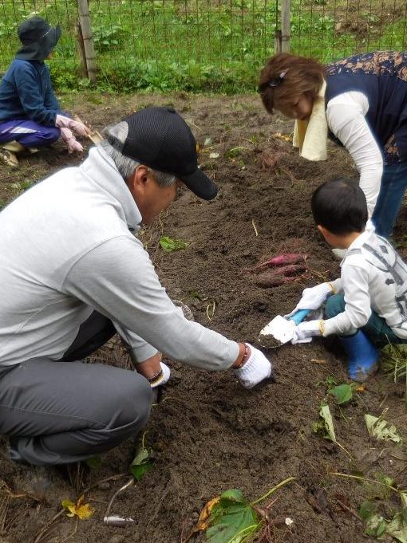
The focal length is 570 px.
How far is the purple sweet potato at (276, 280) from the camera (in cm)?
344.5
